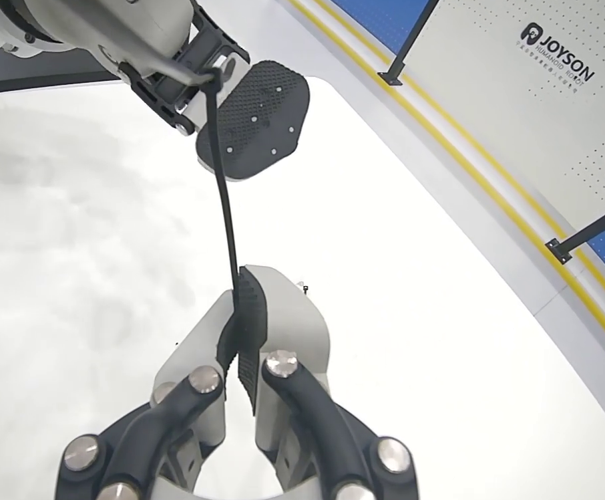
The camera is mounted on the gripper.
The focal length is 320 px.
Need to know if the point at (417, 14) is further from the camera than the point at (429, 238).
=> yep
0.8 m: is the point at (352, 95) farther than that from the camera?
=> yep
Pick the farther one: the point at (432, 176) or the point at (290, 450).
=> The point at (432, 176) is the more distant one.
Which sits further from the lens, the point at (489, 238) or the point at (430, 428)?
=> The point at (489, 238) is deeper.
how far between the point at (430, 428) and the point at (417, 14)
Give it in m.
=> About 1.85 m apart.
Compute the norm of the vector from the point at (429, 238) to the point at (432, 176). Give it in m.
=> Estimated: 1.20 m.
